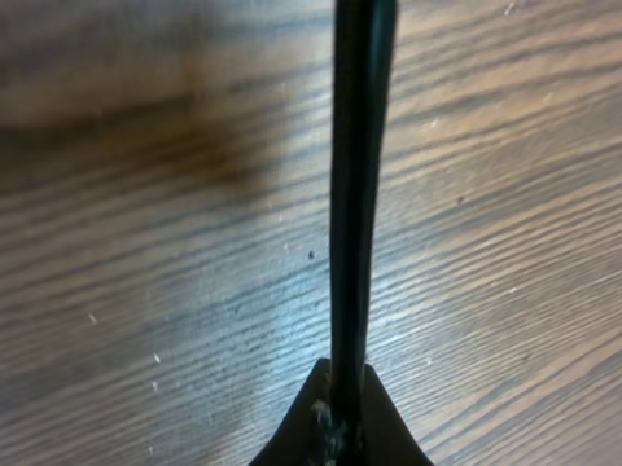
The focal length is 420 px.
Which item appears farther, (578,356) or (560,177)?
(578,356)

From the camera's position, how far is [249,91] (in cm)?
11.3

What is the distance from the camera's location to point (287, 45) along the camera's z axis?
0.362 feet

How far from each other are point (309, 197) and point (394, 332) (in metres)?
0.06

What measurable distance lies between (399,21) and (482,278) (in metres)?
0.09

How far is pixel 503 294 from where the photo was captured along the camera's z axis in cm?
15.7

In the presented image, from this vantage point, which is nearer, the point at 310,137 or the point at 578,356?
the point at 310,137

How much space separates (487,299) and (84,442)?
14.8cm

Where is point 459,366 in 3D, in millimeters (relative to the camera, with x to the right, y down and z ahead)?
(61, 55, 167)

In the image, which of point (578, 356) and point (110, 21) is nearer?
point (110, 21)

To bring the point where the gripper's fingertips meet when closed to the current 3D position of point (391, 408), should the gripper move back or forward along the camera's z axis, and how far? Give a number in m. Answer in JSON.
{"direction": "back", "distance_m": 0.026}

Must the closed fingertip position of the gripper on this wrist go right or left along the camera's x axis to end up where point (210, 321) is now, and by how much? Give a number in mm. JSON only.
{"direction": "left", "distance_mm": 40}

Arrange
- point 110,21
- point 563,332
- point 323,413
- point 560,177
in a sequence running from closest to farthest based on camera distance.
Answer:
point 323,413 → point 110,21 → point 560,177 → point 563,332

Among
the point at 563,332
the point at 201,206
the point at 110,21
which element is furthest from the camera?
the point at 563,332

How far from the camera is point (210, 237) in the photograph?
0.13 meters

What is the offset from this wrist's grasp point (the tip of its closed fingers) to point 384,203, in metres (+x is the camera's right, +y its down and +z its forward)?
(0.015, -0.043, 0.037)

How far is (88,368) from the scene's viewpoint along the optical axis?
134 mm

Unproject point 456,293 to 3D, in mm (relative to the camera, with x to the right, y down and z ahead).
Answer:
(54, 22, 152)

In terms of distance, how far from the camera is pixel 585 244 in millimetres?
156

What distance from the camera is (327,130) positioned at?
120 millimetres

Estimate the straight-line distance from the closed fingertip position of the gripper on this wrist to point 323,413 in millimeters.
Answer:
27

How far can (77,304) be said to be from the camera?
126 mm

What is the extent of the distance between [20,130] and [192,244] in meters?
0.05

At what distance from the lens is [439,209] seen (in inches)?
5.40

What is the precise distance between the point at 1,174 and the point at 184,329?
0.06 metres

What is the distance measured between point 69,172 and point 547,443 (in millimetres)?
234

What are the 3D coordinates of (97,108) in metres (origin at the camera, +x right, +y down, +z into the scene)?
(-0.052, -0.031, 0.108)
